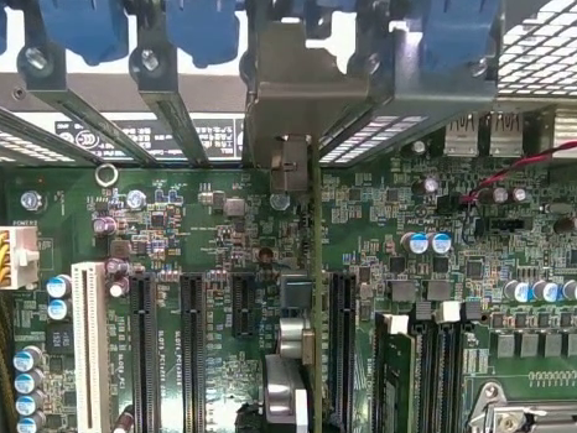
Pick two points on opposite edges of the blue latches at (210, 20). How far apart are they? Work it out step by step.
Real size ≈ 1.2 cm
Endpoints: (166, 20), (238, 20)
Size in the image = 238 - 166 = 72 px
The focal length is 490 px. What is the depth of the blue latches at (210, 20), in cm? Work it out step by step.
Distance = focal length × real size / size in the image = 490 × 1.2 / 72 = 8.2 cm
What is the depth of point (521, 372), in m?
0.213
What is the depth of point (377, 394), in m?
0.208
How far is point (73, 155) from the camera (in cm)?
17.3
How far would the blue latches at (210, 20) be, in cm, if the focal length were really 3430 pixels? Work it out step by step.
Distance = focal length × real size / size in the image = 3430 × 1.2 / 72 = 57.2 cm
